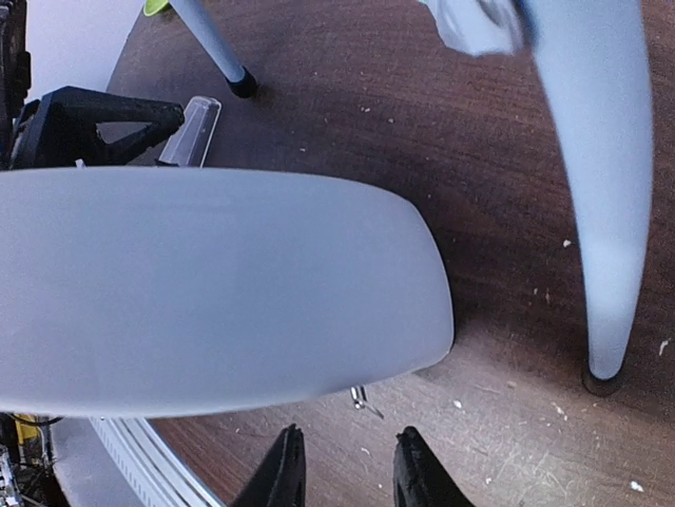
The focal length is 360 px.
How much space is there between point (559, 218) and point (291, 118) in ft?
0.573

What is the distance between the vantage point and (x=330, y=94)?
213 mm

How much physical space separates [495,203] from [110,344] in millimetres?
159

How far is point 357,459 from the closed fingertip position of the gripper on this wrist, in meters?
0.110

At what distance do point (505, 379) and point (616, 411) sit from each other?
0.188 feet

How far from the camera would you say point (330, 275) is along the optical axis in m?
0.108

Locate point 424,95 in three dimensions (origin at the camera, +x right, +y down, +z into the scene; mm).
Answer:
(44, -85, 179)

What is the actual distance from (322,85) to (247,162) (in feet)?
0.252

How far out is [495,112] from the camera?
159 millimetres

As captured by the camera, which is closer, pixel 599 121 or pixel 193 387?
pixel 599 121

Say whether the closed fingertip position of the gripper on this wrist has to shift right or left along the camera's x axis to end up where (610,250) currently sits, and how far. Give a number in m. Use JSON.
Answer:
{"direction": "right", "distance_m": 0.041}

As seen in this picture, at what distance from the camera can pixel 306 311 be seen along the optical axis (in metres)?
0.098

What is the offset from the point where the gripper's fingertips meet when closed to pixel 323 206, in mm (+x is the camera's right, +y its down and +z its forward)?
(-8, -69, 24)

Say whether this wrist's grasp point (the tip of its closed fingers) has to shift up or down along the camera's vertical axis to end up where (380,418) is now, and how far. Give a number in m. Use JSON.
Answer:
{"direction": "down", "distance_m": 0.035}

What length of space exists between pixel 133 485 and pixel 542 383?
1.475 feet

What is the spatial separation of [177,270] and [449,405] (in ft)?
0.461

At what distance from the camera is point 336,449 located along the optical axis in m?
0.188

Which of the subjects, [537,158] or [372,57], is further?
[372,57]

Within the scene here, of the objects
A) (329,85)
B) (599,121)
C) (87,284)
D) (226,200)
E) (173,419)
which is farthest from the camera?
(173,419)

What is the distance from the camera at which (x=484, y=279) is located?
0.157m

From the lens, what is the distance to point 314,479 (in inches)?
7.64

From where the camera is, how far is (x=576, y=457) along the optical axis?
0.122 m

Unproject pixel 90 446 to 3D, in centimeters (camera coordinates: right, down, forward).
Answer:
(-38.9, 30.0, 39.9)

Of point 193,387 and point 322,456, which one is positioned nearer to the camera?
point 193,387

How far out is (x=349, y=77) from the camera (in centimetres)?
20.7

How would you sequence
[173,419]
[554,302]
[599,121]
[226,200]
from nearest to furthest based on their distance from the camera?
[599,121] → [226,200] → [554,302] → [173,419]

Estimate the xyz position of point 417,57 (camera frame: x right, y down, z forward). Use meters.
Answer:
(0.043, -0.112, 0.184)
